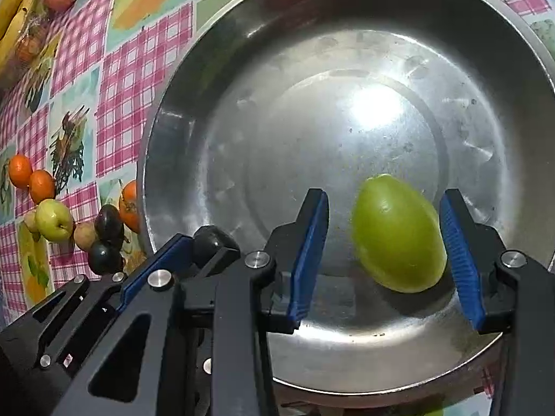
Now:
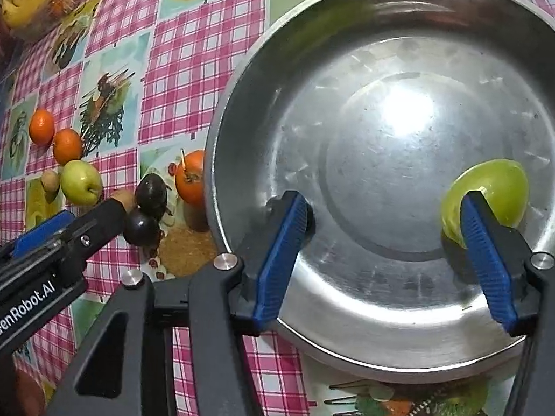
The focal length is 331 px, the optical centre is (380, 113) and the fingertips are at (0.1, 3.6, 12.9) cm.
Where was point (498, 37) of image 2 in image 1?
[421, 18]
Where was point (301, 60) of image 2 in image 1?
[221, 75]
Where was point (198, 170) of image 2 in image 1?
[134, 199]
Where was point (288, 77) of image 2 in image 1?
[210, 94]
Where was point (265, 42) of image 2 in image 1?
[182, 61]
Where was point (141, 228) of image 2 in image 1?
[103, 257]
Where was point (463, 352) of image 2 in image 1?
[414, 370]
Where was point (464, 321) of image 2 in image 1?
[407, 338]
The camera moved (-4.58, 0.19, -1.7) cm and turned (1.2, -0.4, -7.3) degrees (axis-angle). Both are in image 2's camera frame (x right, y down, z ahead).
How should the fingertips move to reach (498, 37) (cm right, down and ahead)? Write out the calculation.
In image 1: (421, 18)
Lens distortion: too large to triangulate
Depth ≈ 20.3 cm
Right of the camera ≈ 7.7 cm
Down from the camera ≈ -5.0 cm
From the fingertips = (right, down, depth) − fingertips = (7.7, -5.0, 20.3) − (0.1, 3.6, 12.9) = (7.6, -8.6, 7.4) cm
If I closed now, would that point be between the fingertips? no
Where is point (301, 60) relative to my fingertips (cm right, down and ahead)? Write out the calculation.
In image 1: (221, 75)
Lens distortion: too large to triangulate
Depth ≈ 21.0 cm
Right of the camera ≈ -5.2 cm
Down from the camera ≈ -3.5 cm
From the fingertips = (right, down, depth) − fingertips = (-5.2, -3.5, 21.0) − (0.1, 3.6, 12.9) = (-5.3, -7.1, 8.1) cm
If I closed now, would that point be between the fingertips? no
